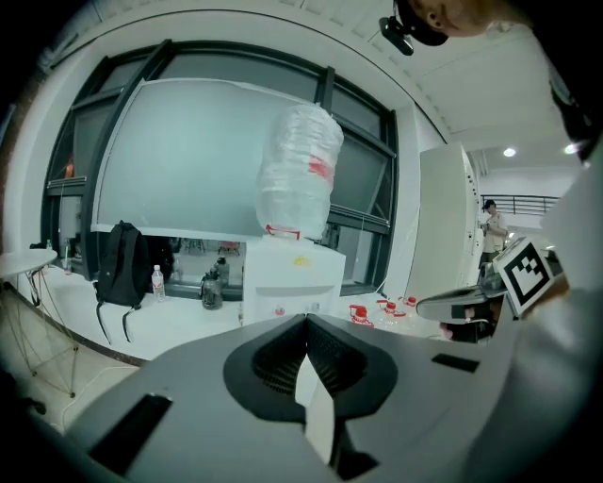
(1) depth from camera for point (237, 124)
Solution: 77.2 centimeters.
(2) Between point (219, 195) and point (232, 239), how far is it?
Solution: 29.5 centimeters.
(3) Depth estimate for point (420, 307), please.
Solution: 17.5 centimeters.
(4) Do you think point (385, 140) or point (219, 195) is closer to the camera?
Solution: Point (219, 195).
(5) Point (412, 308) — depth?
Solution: 87.8 centimeters.
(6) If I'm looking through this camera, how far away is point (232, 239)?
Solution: 87.7 centimeters.
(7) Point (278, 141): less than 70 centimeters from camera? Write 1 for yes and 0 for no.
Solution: 1
